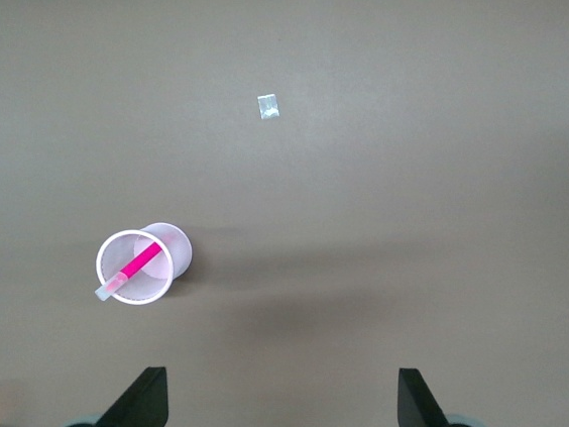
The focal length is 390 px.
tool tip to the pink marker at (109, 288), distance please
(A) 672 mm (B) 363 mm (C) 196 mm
B
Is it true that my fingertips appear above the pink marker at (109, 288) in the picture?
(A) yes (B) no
B
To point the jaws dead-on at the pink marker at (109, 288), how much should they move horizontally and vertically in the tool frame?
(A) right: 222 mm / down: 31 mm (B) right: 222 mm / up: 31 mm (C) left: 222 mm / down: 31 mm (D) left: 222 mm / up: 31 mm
C
